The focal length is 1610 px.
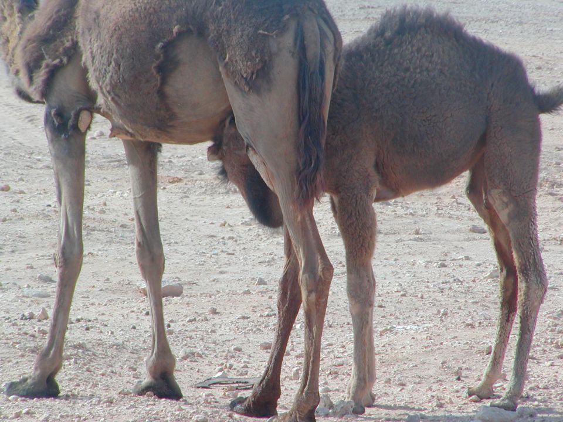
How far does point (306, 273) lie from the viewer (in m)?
9.52

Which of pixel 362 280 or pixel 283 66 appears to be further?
pixel 362 280

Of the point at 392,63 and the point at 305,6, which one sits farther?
the point at 392,63

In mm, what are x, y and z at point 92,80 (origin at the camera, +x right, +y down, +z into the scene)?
(-1169, -813, 10008)

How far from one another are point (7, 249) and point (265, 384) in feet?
31.9

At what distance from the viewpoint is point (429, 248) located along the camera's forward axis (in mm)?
21156

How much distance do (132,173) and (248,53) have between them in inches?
119

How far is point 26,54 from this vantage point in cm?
1072

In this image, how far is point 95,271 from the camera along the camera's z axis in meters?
18.5

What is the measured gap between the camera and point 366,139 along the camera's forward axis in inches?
453

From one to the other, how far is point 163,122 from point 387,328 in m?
5.72

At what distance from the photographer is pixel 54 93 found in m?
10.7

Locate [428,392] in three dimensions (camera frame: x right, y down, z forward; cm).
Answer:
(110, 135, 1198)

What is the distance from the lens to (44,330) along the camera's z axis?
13.1 metres

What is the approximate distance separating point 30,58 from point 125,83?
1418 mm

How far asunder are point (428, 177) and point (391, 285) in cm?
600

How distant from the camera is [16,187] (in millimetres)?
26125

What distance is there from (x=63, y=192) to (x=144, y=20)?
2.12 m

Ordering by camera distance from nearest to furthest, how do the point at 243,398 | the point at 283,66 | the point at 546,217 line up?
1. the point at 283,66
2. the point at 243,398
3. the point at 546,217

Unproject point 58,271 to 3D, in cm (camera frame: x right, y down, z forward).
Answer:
(-156, 43, 1131)

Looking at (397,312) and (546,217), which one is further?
(546,217)

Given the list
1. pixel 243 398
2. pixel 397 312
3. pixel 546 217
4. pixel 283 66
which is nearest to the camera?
pixel 283 66

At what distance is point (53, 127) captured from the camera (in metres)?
10.9
